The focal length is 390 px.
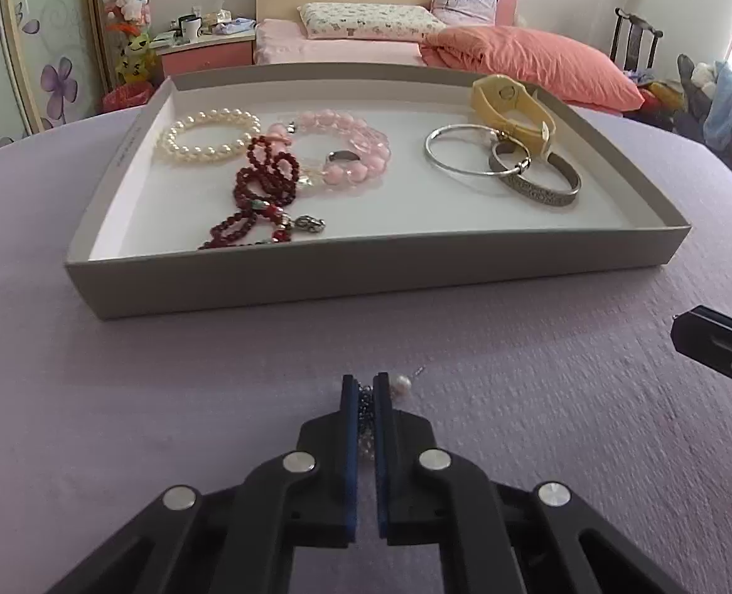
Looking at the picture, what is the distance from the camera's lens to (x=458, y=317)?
15.9 cm

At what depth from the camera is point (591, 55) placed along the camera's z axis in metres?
0.97

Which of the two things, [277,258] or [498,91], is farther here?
[498,91]

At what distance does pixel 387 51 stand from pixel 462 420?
60.82 inches

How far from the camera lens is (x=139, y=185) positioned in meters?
0.19

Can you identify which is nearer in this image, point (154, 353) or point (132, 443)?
point (132, 443)

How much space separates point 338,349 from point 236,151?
148 millimetres

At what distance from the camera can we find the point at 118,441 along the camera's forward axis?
0.11 m

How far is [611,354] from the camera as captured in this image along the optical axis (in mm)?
153

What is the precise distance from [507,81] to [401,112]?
0.10 m

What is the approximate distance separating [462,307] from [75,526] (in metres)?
0.18

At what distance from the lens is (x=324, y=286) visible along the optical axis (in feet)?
0.49

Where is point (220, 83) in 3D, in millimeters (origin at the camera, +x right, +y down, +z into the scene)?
(-113, -165, 251)

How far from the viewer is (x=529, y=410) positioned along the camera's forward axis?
5.26 inches

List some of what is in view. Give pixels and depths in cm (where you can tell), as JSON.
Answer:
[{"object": "counter", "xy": [53, 385], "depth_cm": 11.6}, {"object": "little pearl cluster earring", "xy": [367, 407]}, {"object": "tray", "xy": [367, 275], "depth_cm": 14.8}]

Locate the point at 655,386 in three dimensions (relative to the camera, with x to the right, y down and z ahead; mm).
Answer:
(138, 43, 143)

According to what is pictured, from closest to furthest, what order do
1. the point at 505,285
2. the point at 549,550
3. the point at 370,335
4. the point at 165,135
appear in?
the point at 549,550
the point at 370,335
the point at 505,285
the point at 165,135

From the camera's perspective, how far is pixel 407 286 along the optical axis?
159 millimetres
